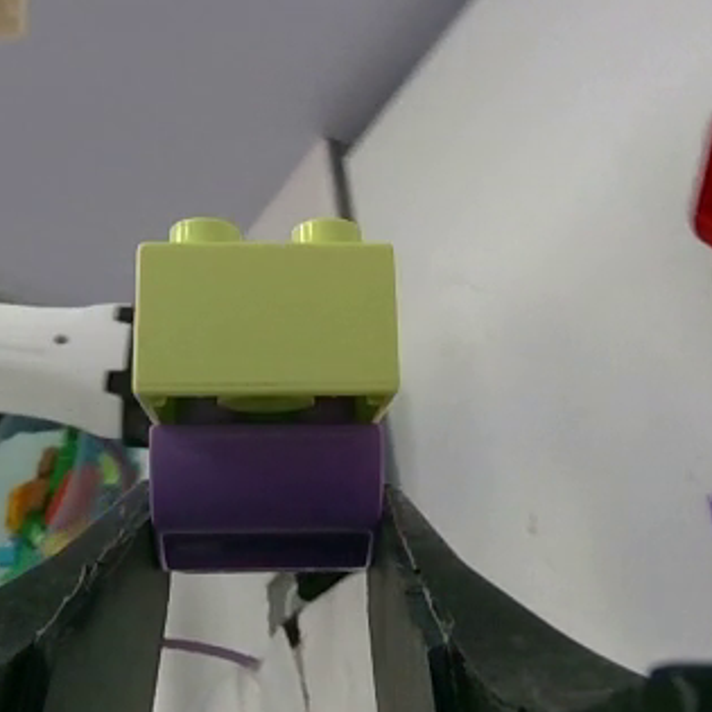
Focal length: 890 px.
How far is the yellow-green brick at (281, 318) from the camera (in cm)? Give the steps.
Physical span ≈ 3.1 cm
Edge pixels: (135, 320), (395, 317)
Span in the image = sqrt((395 - 135)^2 + (320 - 317)^2) = 260 px
Distance from the camera = focal length * physical span / span in the image = 890 * 3.1 / 260 = 10.6 cm
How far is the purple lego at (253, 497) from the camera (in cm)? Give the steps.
Physical span ≈ 3.1 cm
Edge pixels: (152, 497), (380, 497)
Span in the image = 380 - 152 = 228 px
Distance from the camera = focal length * physical span / span in the image = 890 * 3.1 / 228 = 12.1 cm
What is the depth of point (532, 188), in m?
0.49
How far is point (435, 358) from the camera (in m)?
0.52
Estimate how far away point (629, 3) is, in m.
0.47
